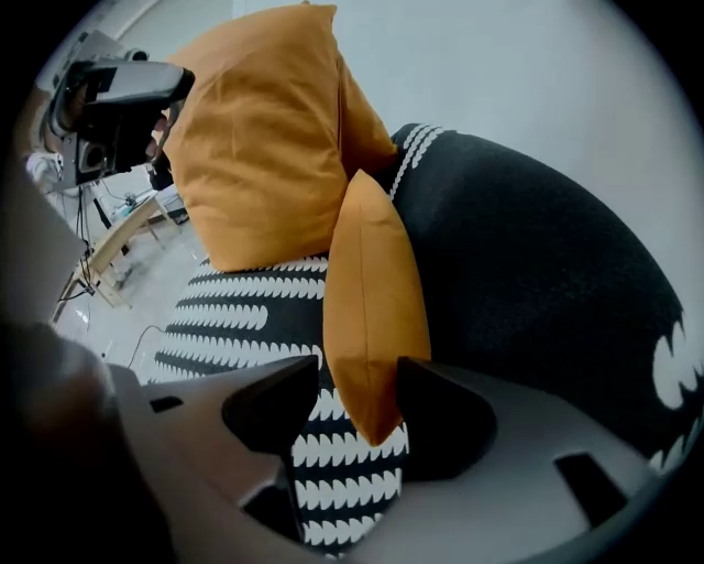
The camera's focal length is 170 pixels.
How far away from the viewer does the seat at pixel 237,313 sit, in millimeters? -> 252 millimetres.
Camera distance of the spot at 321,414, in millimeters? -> 182 millimetres.
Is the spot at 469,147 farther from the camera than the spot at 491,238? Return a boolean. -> True
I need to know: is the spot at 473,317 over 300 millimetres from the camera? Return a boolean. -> False
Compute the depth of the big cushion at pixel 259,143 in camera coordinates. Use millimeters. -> 179 millimetres.
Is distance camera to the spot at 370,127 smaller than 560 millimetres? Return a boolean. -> True
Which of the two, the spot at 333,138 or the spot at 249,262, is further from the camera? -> The spot at 249,262.
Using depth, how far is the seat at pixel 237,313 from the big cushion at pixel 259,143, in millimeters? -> 273 millimetres.
